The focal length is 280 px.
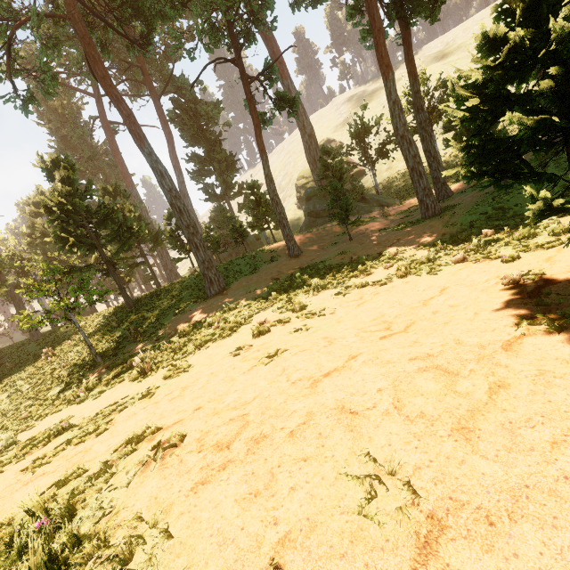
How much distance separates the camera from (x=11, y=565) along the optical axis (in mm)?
3236

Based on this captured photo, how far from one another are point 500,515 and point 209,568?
95.3 inches

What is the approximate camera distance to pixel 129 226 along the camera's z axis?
19.6m

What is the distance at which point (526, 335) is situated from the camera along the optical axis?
4.51 metres

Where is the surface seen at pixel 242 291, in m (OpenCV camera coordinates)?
(-2.29, 0.36, 15.41)

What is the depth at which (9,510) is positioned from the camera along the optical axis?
471cm

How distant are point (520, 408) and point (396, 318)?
3.99 m

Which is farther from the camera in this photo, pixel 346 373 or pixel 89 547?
pixel 346 373

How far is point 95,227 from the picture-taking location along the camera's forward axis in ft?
66.6

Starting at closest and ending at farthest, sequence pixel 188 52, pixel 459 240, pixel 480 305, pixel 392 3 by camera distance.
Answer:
1. pixel 480 305
2. pixel 459 240
3. pixel 188 52
4. pixel 392 3

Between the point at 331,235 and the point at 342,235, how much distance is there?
87 centimetres

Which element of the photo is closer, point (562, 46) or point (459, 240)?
point (562, 46)

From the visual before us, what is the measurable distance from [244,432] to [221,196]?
37257 mm

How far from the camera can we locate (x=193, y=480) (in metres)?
3.47

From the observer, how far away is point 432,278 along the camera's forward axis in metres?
8.96

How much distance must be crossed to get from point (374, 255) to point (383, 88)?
64233mm

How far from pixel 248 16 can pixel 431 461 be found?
2323 cm

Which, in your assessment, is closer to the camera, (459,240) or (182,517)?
(182,517)

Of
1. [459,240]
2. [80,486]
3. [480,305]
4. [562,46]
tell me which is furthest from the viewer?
[459,240]

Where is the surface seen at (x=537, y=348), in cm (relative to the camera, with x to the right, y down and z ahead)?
(364, 92, 411)

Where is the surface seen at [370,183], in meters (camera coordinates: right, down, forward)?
(11.13, -13.34, 37.28)

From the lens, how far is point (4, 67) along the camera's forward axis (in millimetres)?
36000

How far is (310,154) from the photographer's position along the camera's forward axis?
29.8 meters
